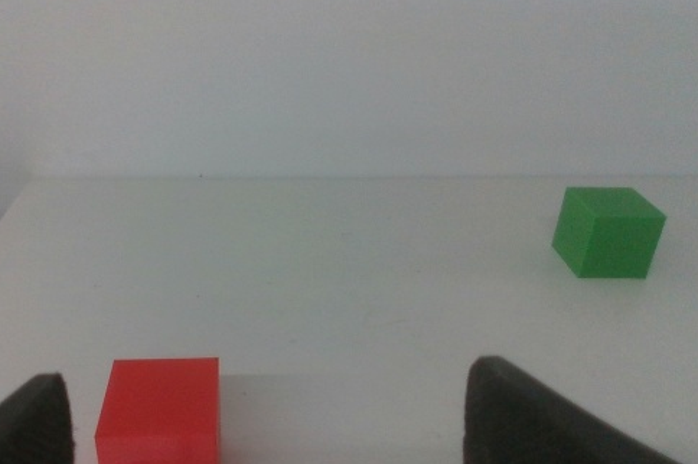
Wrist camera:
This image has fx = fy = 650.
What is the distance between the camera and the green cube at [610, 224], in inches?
about 17.9 inches
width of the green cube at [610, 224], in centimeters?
about 7.2 centimeters
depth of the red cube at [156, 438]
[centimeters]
about 26.5 centimeters
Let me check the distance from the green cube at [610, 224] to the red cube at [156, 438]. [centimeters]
about 35.5 centimeters
